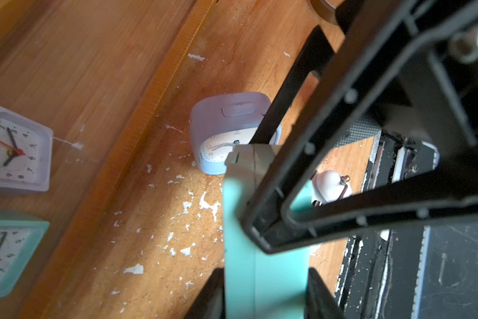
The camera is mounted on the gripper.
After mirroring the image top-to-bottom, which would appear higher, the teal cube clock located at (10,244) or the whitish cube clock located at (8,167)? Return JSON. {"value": "the teal cube clock"}
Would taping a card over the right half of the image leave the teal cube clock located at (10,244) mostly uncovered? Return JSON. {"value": "yes"}
